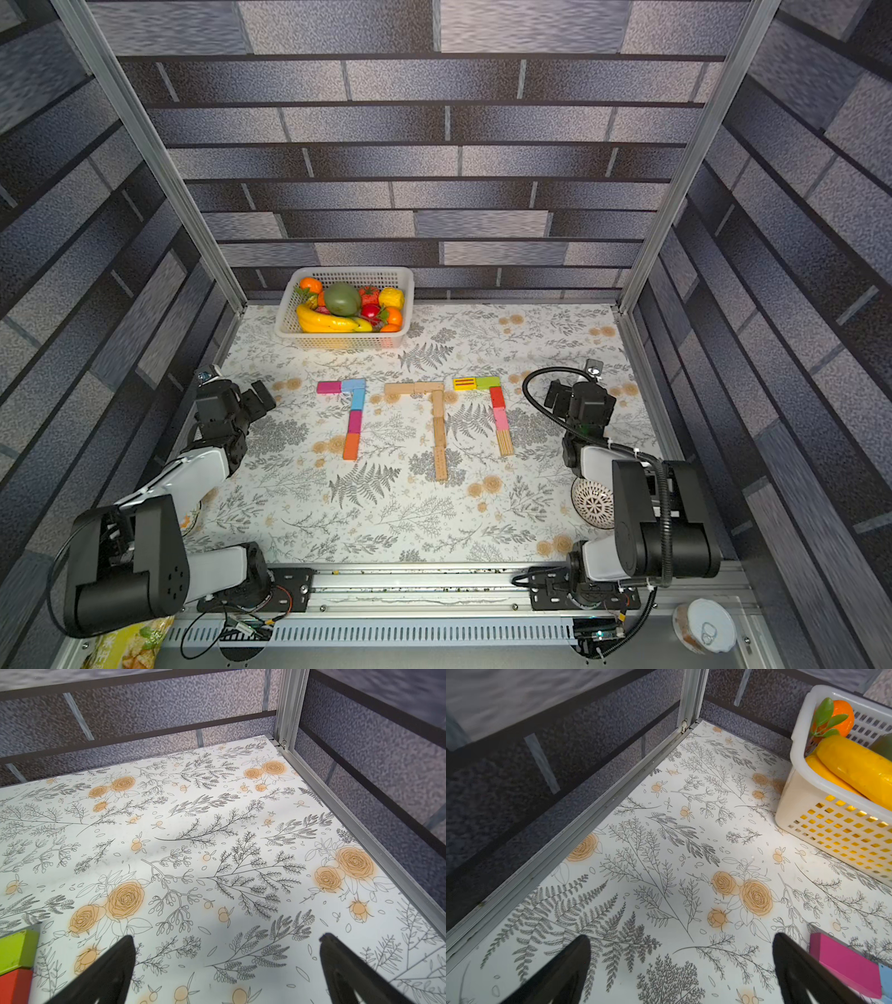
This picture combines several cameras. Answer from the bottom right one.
Compared with the jaws, is the pink block at (843, 962) on the left or the right? -> Right
Is the pink block at (843, 962) higher or lower than the gripper's aim point in the wrist camera, and by what distance? Measure in centimetres. -> Down: 10.1cm
What is the forward (approach-axis) distance from the jaw tips to the pink block at (843, 962)? Measure in centimetres. -> 5.0cm
